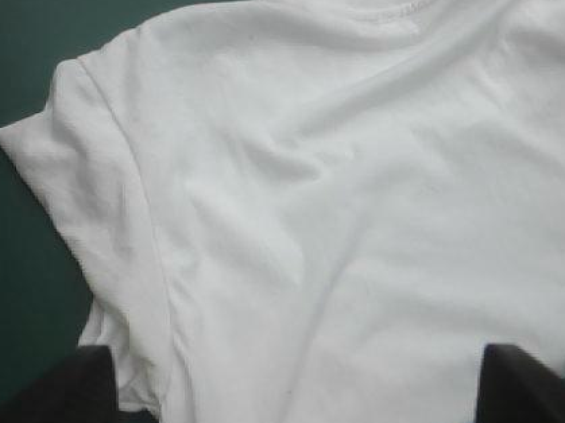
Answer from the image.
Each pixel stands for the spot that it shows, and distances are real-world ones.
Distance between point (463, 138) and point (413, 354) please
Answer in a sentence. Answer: I get 14.3 cm.
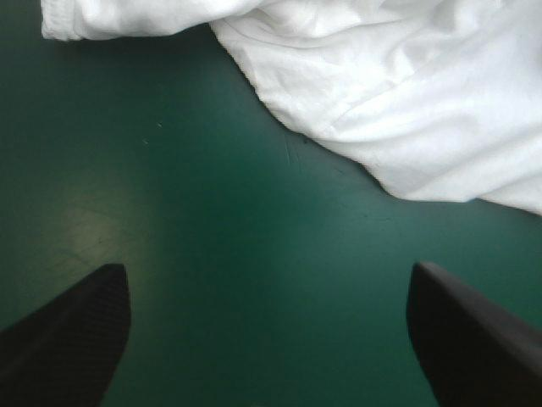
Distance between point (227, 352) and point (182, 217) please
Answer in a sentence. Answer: I get 9.0 cm.
